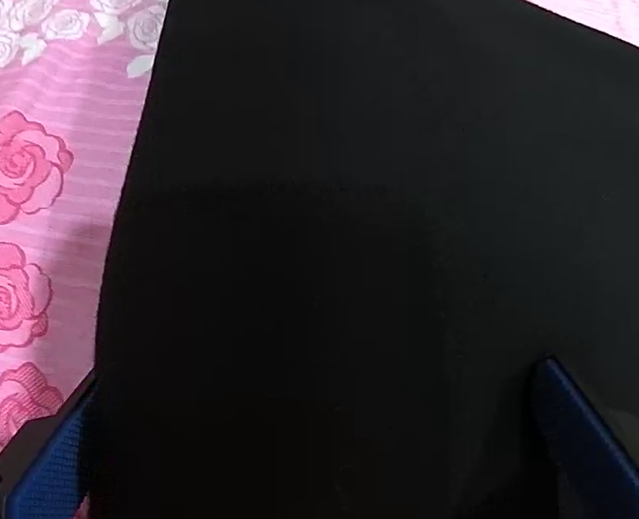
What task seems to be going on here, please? Possibly handling a black item
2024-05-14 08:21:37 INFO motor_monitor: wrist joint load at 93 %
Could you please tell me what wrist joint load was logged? The logged wrist joint load was 93 %.
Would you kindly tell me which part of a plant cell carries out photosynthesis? The chloroplast
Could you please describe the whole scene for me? A large, plain black item covers most of the view, lying on pink fabric decorated with roses. Two dark blue, textured gripper fingers with black edges reach in from the bottom left and bottom right.
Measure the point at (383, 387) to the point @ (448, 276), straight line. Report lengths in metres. Looks like 0.028 m.
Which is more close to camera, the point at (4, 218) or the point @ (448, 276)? The point @ (448, 276) sits closer.
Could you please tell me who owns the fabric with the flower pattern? I can't tell who owns it from the photo.
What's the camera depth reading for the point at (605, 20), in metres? It's 0.238 m away.
